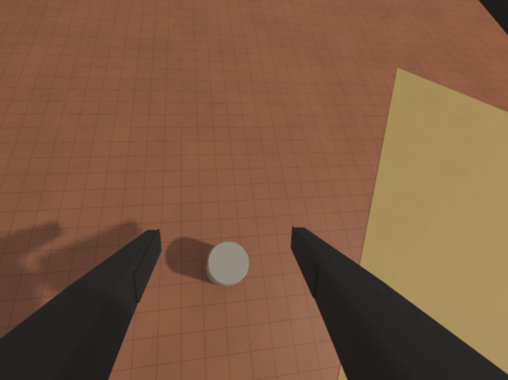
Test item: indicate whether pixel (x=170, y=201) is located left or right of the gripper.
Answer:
Left.
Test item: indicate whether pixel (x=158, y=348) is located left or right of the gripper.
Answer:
Left.
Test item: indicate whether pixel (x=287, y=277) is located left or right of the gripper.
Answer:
Right.
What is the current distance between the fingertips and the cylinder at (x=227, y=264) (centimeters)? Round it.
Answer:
About 7 centimeters.
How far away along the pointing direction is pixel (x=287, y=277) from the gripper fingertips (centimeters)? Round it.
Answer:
About 8 centimeters.
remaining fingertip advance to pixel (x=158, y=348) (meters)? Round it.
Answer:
About 0.04 meters.
